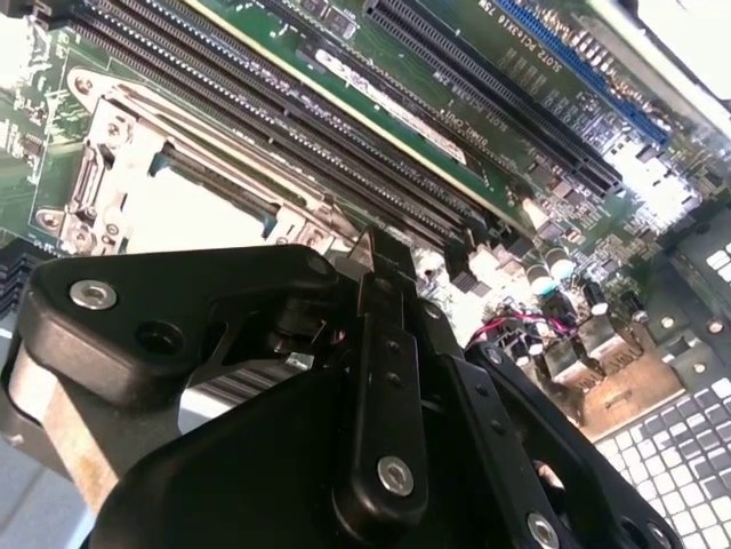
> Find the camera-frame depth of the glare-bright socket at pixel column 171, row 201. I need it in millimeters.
About 148 mm.
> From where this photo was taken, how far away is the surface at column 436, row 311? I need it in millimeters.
About 125 mm.
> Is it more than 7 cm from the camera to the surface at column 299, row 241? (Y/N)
Y.
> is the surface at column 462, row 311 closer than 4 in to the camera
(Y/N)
N.
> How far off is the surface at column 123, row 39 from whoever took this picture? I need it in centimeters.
About 12.1 cm.
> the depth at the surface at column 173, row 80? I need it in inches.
About 5.0 in.
